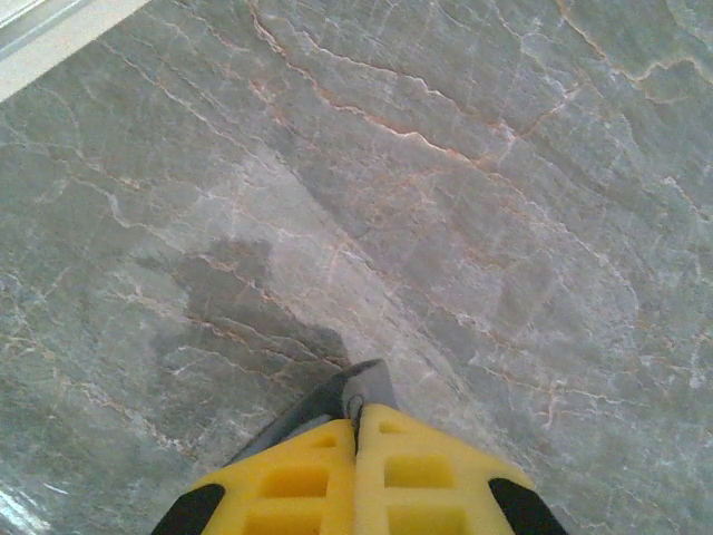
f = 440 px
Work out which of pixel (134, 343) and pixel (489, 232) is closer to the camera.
Pixel (134, 343) sits closer.
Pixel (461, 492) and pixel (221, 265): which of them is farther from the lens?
My answer is pixel (221, 265).
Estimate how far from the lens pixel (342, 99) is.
The depth is 16.8 cm.
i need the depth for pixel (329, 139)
16.7 cm or so.
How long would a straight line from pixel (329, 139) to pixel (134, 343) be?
It comes to 10.1 cm.
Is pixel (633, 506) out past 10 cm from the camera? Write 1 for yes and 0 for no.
1
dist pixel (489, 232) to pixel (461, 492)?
About 13.9 cm, straight-line.
